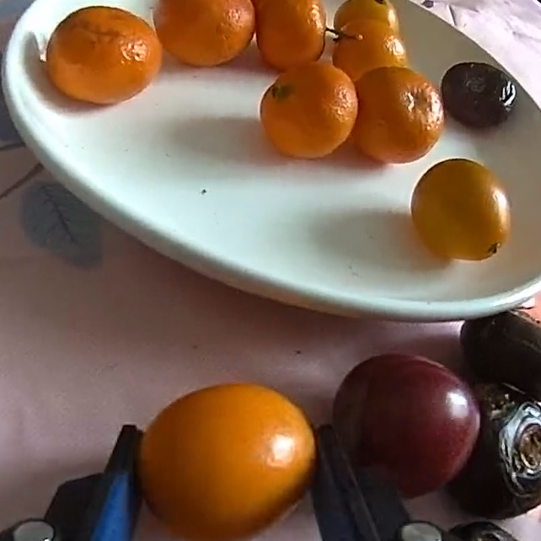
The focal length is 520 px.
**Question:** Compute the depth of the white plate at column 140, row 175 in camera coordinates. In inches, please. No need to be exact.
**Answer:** Roughly 7 in.

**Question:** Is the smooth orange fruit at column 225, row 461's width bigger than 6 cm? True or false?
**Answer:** False.

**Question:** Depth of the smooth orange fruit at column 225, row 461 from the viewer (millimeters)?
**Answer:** I'd say 99 mm.

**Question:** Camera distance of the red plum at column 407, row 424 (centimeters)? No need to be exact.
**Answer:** Somewhere near 12 cm.

